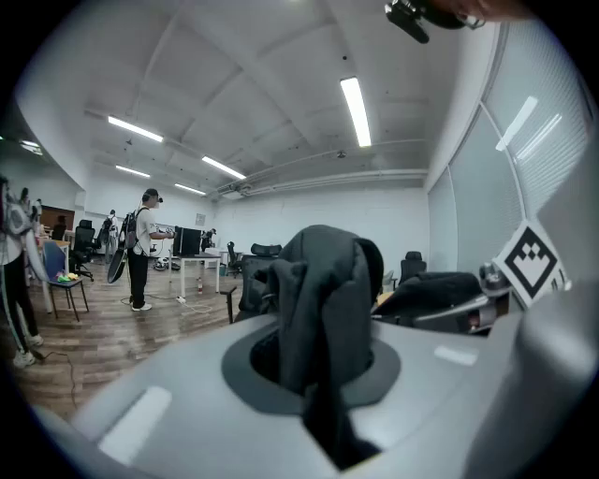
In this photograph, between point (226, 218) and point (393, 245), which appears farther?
point (226, 218)

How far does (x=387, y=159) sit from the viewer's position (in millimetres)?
2830

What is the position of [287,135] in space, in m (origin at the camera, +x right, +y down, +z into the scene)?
(-0.365, -2.565, 3.058)

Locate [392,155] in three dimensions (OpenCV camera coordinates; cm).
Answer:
(215.9, -197.1, 276.4)

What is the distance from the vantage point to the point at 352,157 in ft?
10.698

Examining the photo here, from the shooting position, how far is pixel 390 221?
288.5 cm

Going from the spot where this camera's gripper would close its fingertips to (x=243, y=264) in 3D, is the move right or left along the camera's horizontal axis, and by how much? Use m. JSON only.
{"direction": "left", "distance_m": 0.633}

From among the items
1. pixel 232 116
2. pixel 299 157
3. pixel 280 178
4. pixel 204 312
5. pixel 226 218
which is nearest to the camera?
pixel 204 312

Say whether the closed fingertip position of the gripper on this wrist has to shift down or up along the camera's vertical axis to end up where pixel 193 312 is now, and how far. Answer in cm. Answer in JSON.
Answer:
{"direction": "down", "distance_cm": 105.4}

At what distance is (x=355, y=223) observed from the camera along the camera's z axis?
129.50 inches

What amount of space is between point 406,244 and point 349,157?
2.554 meters

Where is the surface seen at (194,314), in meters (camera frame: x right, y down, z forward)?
(-1.548, 1.106, 1.580)

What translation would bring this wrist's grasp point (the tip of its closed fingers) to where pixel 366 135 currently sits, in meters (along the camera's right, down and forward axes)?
(1.011, -1.694, 1.735)

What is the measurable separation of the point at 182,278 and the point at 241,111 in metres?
3.487

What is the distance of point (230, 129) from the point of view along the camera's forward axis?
105.03 inches

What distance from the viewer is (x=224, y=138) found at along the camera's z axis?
2.938 meters

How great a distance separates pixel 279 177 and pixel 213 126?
7.905 feet

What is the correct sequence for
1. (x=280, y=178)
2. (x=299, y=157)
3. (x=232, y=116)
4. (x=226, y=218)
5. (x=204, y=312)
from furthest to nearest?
(x=226, y=218), (x=280, y=178), (x=299, y=157), (x=232, y=116), (x=204, y=312)

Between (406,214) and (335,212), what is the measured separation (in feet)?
5.588

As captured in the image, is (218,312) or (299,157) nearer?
(218,312)

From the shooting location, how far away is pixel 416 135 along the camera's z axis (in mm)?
2198

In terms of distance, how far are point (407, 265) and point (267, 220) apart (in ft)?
13.595

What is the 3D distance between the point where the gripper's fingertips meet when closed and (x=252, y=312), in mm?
1429

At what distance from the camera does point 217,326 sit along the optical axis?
1459 mm

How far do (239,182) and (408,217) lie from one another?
5320mm

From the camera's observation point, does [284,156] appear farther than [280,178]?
No

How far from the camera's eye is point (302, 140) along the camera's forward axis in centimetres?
327.5
